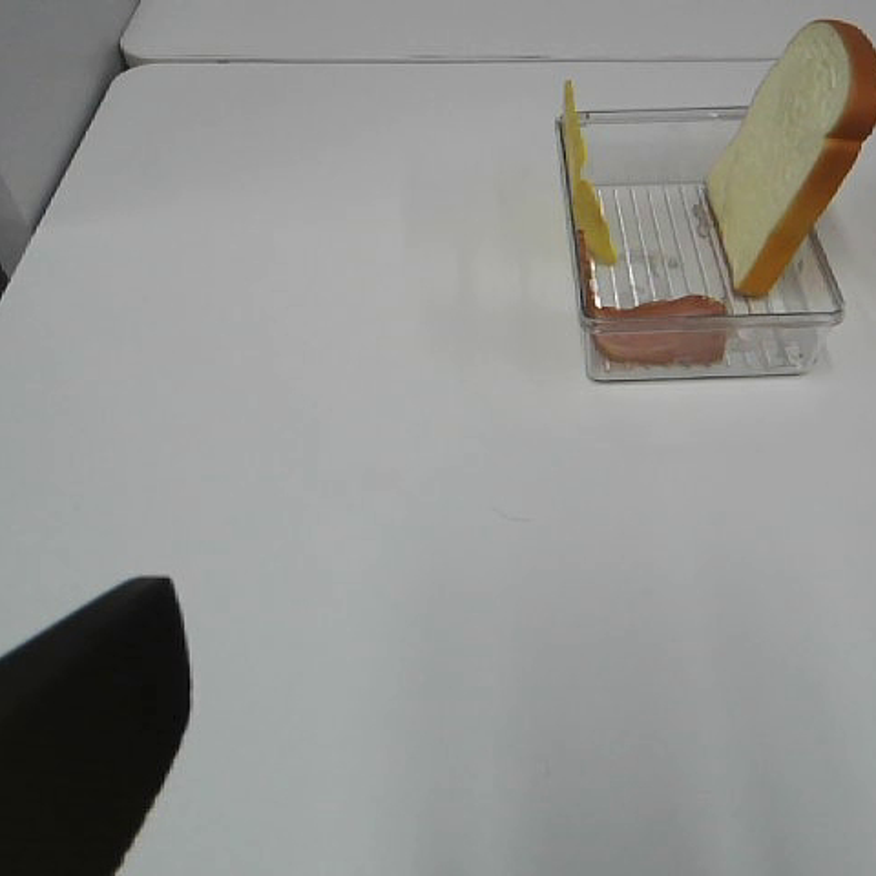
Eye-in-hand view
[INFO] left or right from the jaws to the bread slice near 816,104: right
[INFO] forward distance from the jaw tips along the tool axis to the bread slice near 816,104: 0.38 metres
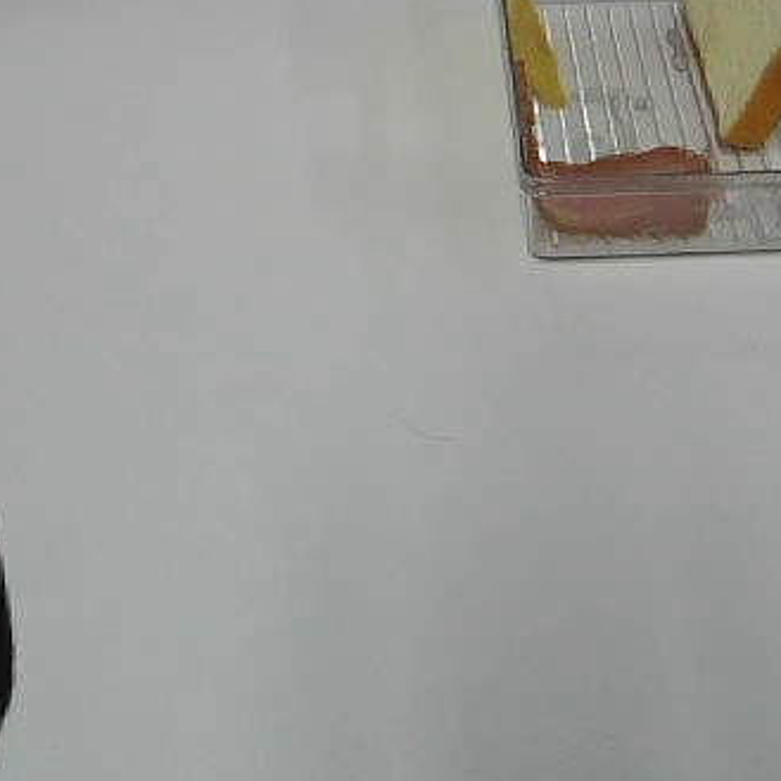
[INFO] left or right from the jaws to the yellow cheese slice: right
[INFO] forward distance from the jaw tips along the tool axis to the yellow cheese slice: 0.42 metres
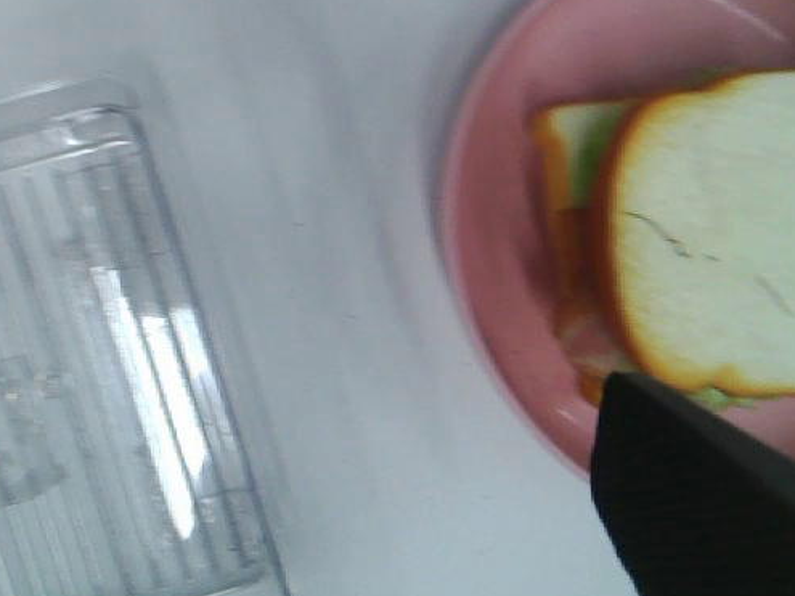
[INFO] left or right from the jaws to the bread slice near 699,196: right
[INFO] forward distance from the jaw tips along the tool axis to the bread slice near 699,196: 0.13 metres
